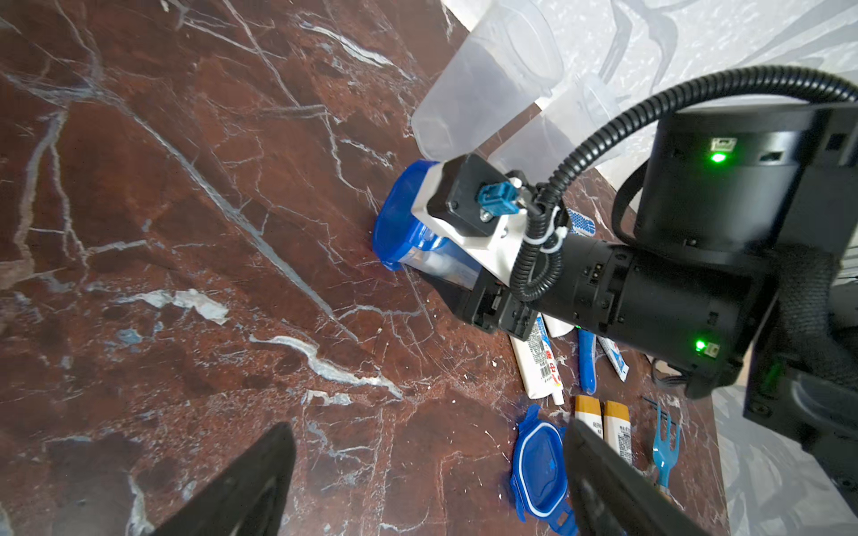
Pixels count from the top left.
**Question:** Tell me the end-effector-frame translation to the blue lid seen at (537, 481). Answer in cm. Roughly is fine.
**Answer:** right 12 centimeters / down 24 centimeters / forward 12 centimeters

